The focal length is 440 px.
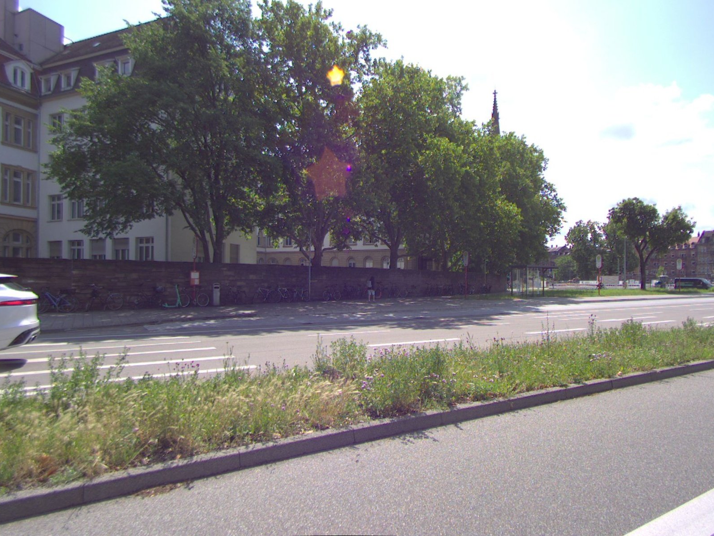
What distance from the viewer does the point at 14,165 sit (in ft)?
110

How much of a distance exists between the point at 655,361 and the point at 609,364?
1.32m

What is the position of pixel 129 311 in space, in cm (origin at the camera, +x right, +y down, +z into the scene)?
(-925, 171, 1763)

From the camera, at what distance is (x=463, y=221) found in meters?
33.3

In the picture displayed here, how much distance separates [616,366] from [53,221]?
128ft

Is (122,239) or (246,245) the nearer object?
(122,239)

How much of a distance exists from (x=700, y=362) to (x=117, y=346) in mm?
11015

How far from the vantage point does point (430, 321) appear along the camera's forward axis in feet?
52.7

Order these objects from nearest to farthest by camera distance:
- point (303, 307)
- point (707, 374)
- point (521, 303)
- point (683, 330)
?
point (707, 374), point (683, 330), point (303, 307), point (521, 303)

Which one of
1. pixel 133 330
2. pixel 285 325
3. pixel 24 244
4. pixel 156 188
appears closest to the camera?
pixel 133 330

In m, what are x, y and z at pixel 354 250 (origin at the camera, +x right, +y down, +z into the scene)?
(-0.45, -2.68, 70.21)

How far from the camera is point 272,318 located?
18.0 meters

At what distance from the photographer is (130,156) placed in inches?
686

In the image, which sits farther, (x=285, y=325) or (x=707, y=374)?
(x=285, y=325)

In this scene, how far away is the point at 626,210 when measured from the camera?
54081 millimetres

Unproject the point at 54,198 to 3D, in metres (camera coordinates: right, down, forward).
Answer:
(-23.84, -5.26, 34.08)

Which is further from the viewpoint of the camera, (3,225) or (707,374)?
(3,225)

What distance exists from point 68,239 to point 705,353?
38.5 metres

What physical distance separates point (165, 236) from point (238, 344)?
2313cm

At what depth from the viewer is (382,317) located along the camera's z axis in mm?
18380

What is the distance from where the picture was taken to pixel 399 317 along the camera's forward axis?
1804 cm

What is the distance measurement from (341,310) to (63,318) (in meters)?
11.3

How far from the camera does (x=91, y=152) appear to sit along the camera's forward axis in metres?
20.9
